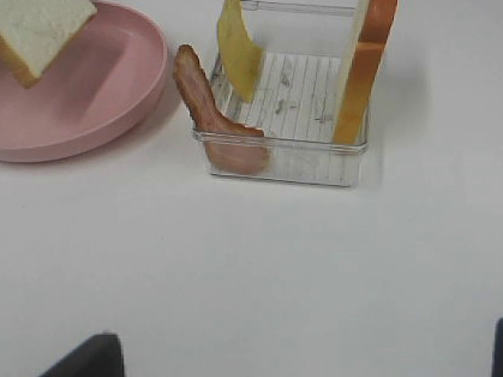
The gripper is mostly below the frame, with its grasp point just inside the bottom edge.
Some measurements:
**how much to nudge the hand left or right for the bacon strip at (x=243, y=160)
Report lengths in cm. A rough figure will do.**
4 left

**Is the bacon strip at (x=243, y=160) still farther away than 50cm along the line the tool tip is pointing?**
no

